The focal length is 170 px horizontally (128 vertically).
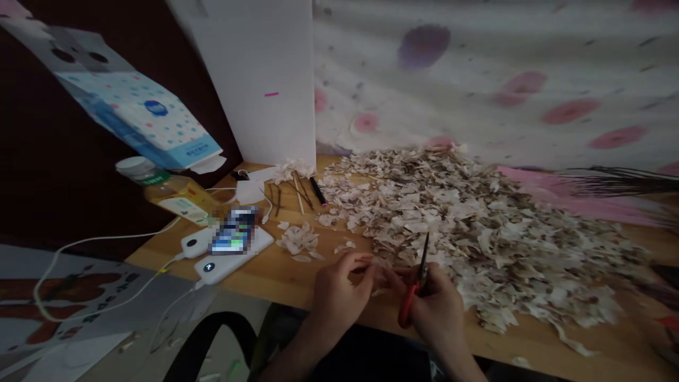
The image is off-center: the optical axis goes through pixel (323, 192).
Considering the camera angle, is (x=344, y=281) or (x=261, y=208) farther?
(x=261, y=208)

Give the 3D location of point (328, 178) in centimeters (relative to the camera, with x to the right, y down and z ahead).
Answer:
(1.5, -5.8, 53.9)

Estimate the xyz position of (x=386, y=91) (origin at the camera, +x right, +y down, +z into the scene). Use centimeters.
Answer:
(15.8, -33.9, 42.7)

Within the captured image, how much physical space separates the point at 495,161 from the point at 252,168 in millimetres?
803

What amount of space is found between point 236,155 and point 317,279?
0.589 metres

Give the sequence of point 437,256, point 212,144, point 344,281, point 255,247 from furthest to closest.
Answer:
point 212,144, point 255,247, point 437,256, point 344,281

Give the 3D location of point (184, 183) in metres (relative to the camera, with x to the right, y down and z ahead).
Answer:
(-0.273, -0.022, 0.328)

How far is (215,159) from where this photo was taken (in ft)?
1.390

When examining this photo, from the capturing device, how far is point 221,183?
0.548m

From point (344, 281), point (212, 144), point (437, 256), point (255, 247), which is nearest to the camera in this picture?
point (344, 281)

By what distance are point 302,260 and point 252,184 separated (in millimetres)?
337

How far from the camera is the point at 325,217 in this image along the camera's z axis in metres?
0.425

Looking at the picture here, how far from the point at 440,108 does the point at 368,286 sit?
556 millimetres

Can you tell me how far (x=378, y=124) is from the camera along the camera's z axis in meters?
0.511

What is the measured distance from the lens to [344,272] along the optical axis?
217 millimetres

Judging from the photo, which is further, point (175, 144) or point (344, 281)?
point (175, 144)

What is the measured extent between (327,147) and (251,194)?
347mm

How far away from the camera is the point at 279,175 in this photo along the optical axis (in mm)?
500

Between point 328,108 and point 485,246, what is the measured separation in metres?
0.575

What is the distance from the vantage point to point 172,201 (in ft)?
1.026

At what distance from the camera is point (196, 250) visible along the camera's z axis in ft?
1.167

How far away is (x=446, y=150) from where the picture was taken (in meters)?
0.525
